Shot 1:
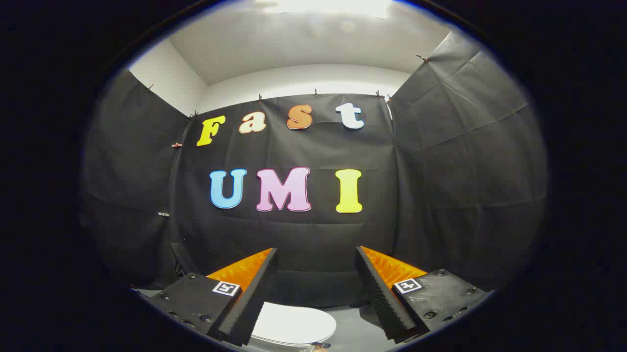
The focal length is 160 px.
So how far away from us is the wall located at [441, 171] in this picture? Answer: 64.6 cm
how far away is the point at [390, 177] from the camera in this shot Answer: 97.3 cm
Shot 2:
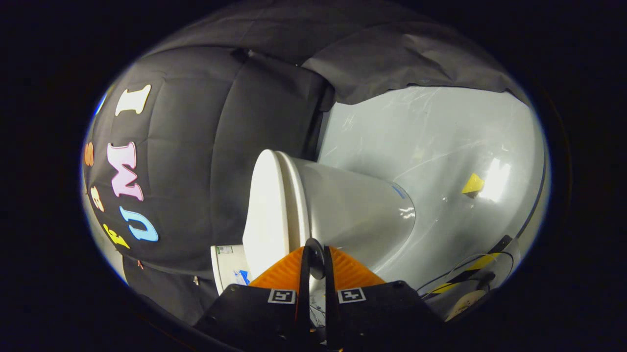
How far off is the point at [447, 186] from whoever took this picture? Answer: 31.7 cm
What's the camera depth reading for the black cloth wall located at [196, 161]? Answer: 54.9 cm
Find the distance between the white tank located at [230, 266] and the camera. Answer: 40.1 cm
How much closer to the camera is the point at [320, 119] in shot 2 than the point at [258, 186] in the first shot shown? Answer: 18.3 cm
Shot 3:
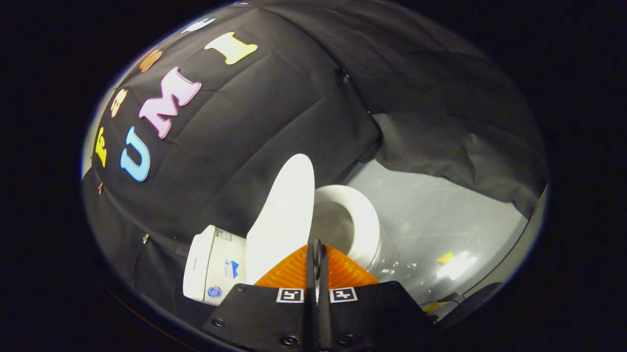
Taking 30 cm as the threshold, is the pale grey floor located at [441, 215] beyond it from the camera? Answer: yep
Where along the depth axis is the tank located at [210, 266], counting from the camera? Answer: 32.7 cm
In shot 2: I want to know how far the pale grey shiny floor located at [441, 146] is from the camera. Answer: 33.2 cm
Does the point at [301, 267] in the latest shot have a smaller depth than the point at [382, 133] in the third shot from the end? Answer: yep
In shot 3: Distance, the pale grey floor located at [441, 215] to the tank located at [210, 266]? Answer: 82.2 cm
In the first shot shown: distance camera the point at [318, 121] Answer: 113.3 cm
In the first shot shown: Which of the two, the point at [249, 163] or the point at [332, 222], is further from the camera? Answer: the point at [249, 163]
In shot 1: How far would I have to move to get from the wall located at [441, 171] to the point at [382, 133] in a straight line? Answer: 57.1 cm
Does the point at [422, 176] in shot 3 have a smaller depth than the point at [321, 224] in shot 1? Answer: yep
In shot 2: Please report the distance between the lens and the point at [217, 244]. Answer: 85.2 cm
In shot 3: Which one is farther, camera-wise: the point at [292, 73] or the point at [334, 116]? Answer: the point at [334, 116]
